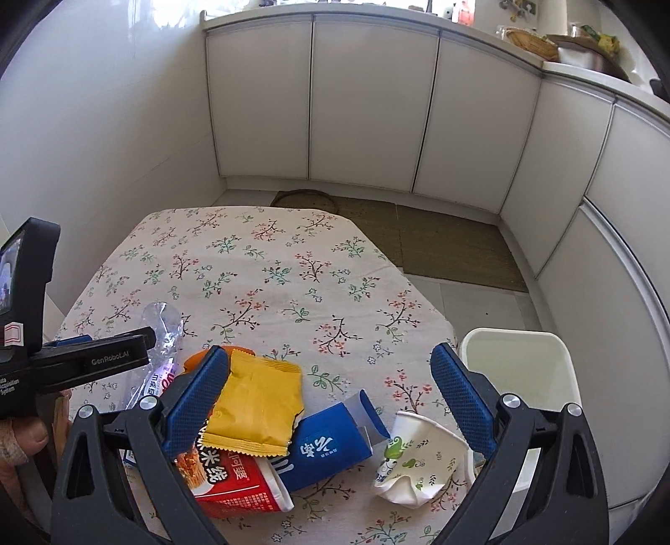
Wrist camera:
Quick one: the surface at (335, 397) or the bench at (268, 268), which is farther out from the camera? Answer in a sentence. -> Between the bench at (268, 268) and the surface at (335, 397), the greater distance from the camera belongs to the bench at (268, 268).
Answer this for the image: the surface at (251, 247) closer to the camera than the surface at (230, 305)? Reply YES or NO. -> NO
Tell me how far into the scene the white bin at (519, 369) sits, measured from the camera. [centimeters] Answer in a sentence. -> The white bin at (519, 369) appears at a camera distance of 33.8 cm.
